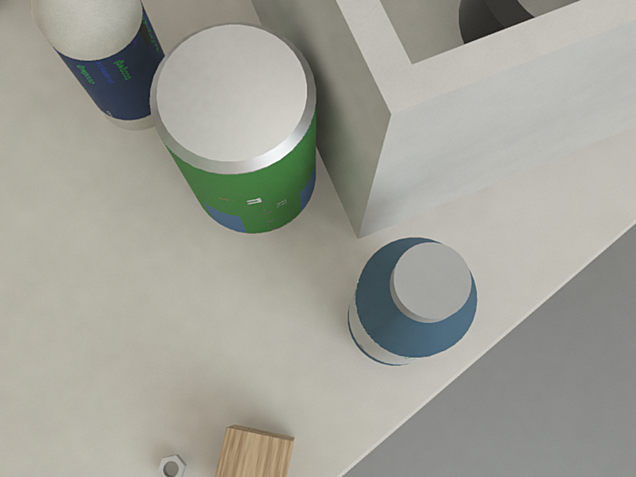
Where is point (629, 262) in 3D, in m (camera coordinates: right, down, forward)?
(0.657, 0.051, 1.322)

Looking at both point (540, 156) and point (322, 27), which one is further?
point (540, 156)

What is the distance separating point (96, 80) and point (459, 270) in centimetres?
21.3

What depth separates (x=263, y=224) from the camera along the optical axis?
35.2 cm

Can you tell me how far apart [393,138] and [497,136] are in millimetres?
76

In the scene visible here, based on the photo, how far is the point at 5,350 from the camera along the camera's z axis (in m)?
0.355

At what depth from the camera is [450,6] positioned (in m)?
0.407

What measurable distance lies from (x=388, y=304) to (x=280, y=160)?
0.077 m

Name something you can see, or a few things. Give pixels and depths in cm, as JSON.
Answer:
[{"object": "nut", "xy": [175, 459], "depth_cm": 33.5}]

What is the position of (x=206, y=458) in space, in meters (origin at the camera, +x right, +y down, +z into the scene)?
(-0.061, 0.120, 0.341)

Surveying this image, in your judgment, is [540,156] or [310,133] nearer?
[310,133]

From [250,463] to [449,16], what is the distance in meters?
0.298

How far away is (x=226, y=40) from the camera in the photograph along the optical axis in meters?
0.281

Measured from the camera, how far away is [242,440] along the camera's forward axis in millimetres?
311

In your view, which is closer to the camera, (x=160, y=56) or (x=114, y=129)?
(x=160, y=56)

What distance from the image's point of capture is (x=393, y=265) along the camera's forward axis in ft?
0.856

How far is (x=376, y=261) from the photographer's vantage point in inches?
10.84

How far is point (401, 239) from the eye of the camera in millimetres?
282
